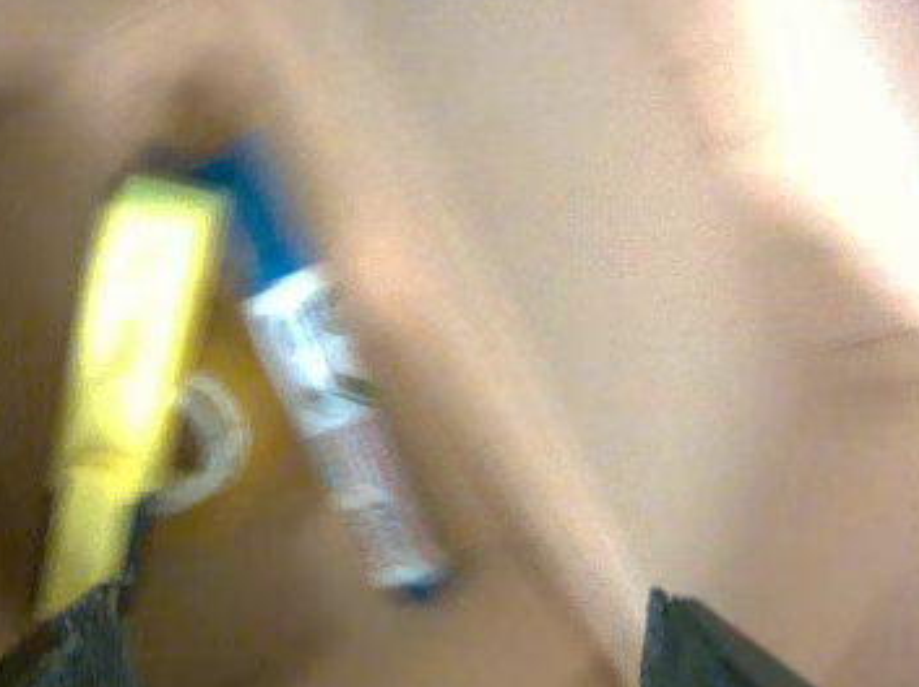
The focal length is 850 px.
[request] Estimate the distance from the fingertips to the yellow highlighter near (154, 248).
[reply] 13.5 cm.
